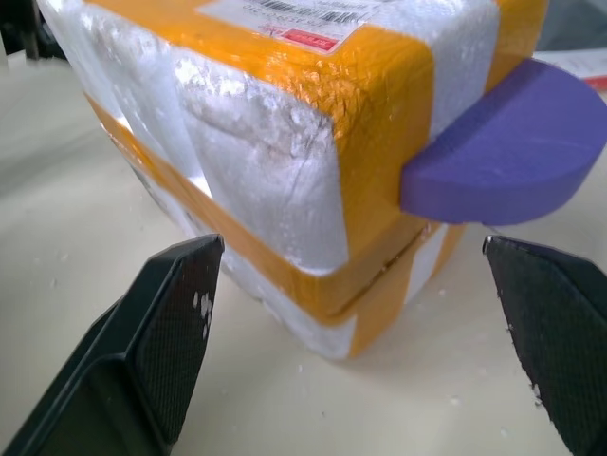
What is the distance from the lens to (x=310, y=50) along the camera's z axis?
98 millimetres

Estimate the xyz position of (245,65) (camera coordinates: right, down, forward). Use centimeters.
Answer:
(-1.4, -4.4, 10.1)

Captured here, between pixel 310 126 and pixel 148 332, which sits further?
pixel 310 126

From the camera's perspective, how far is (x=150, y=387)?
0.204 ft

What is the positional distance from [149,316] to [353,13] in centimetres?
10.1

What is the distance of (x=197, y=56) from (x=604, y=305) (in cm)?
11.6

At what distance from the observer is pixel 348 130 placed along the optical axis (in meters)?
0.09

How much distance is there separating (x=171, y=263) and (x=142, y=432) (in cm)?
3.0

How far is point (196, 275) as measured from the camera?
3.23 inches

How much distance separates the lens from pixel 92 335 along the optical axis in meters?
0.06

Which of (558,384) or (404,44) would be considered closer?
(558,384)

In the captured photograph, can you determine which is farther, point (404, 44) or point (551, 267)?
point (404, 44)

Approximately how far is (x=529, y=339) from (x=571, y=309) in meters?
0.02

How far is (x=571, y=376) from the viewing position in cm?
6.9

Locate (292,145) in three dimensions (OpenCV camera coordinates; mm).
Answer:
(-2, -21, 96)

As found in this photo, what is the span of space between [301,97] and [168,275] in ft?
0.17

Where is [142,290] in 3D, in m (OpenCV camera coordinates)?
(-0.028, 0.011, 0.068)

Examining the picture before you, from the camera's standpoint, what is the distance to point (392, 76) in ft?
0.30

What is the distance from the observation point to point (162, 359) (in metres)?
0.07

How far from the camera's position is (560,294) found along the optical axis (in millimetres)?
72
